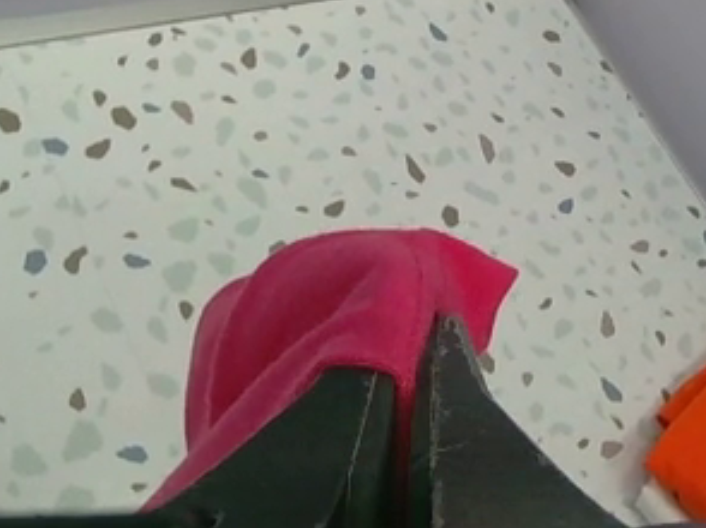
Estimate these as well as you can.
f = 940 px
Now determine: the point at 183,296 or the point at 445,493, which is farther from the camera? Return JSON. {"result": "point at 183,296"}
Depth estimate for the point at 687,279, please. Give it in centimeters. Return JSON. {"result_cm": 75.3}
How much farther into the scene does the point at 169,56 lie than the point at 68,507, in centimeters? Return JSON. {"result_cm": 15.3}
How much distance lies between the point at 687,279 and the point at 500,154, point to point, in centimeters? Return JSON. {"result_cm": 18.8}
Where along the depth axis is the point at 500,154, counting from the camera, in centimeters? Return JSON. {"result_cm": 74.1}
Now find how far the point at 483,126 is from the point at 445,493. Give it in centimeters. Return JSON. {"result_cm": 69.0}
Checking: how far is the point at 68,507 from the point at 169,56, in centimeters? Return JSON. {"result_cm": 31.2}
